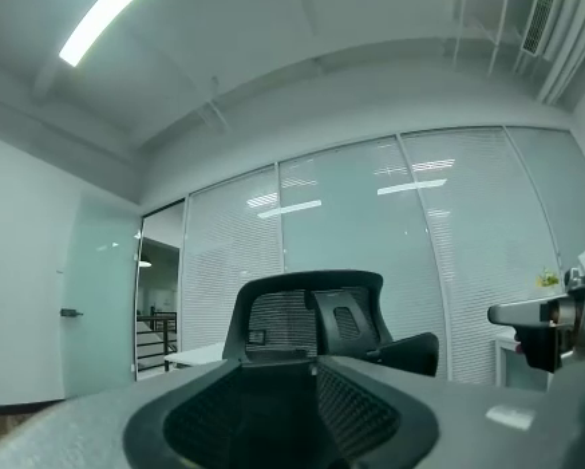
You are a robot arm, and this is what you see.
1. Is the spot at pixel (x=297, y=168) in front of the spot at pixel (x=459, y=228), as seen from the camera? (Y/N)
N
2. is the spot at pixel (x=443, y=331) nearer to camera compared to the spot at pixel (x=352, y=290)
(Y/N)
N
3. Does the spot at pixel (x=285, y=335) appear deeper in the image than the spot at pixel (x=454, y=189)? (Y/N)
N
